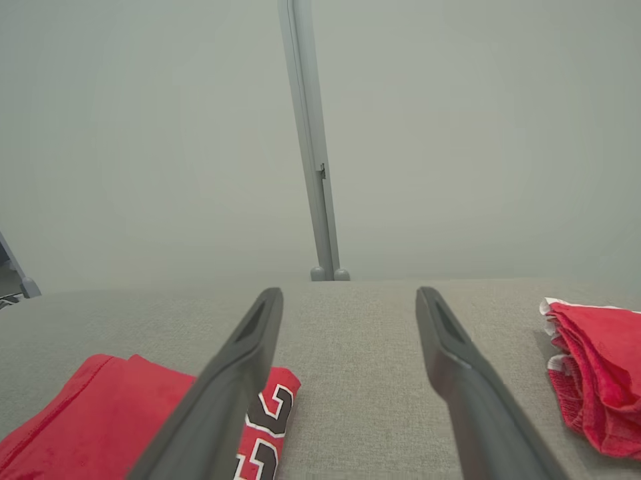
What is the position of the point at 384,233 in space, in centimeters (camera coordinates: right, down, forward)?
(15.0, -1.5, 78.3)

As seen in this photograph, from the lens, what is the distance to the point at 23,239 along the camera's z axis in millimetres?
1048

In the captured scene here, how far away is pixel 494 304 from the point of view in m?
0.41

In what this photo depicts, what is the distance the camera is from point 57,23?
774 millimetres

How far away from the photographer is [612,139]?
23.81 inches

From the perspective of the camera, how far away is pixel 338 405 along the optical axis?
28.1cm

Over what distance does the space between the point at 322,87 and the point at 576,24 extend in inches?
18.52

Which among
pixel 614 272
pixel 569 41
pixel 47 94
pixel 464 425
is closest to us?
pixel 464 425

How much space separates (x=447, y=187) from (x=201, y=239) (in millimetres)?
642

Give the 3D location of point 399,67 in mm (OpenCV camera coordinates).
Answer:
(152, -332, 650)

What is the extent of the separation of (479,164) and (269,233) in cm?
51.9

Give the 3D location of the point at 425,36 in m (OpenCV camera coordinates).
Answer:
(0.193, -0.377, 0.621)

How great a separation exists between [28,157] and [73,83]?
272mm

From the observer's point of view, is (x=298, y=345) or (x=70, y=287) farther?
(x=70, y=287)

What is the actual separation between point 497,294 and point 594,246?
0.45m

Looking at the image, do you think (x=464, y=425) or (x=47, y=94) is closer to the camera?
(x=464, y=425)

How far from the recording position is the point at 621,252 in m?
0.67

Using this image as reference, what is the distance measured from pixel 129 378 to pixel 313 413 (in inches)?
6.72

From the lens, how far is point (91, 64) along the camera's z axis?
0.79 metres

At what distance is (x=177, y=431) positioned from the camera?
58 mm

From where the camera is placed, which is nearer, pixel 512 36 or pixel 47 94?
pixel 512 36

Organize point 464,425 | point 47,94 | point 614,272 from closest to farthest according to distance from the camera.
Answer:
1. point 464,425
2. point 614,272
3. point 47,94

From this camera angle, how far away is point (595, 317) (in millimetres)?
282
